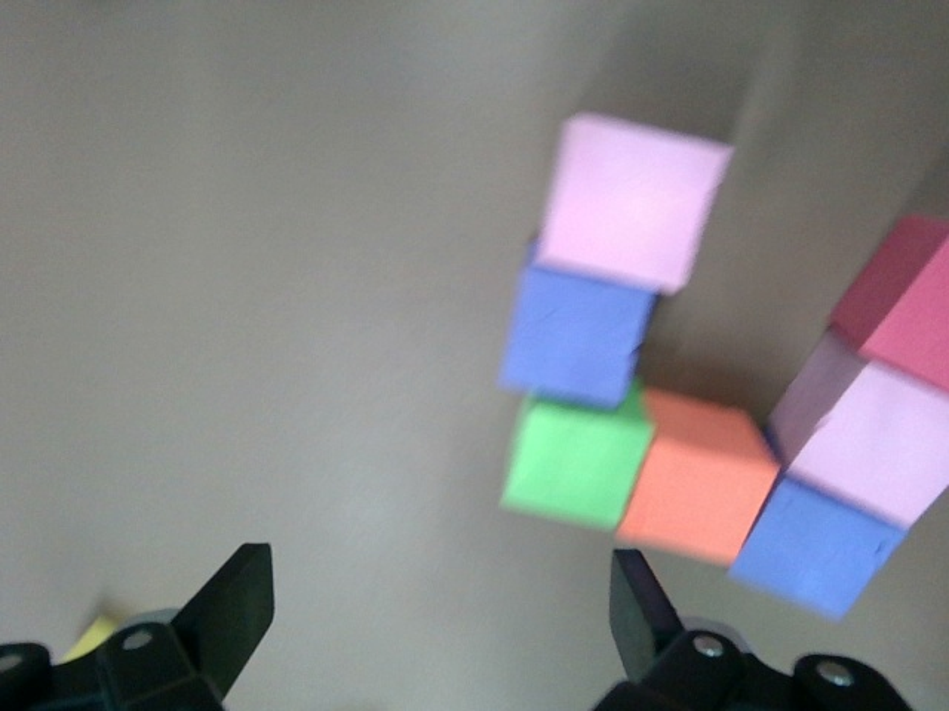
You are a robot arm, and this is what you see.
Input: If a spotlight sweeping sideways lit the pink cube @ <891, 314> first and then the pink block @ <633, 185>, which way was it moving, left or right?
Output: left
Input: If the robot collected items in top-down order as shown in the photo, which of the pink cube @ <891, 314> or the pink block @ <633, 185> would be collected later?
Output: the pink cube
Input: Which of the pink block @ <633, 185> or the pink cube @ <891, 314> does not have the other one to its left, from the camera's view?
Output: the pink block
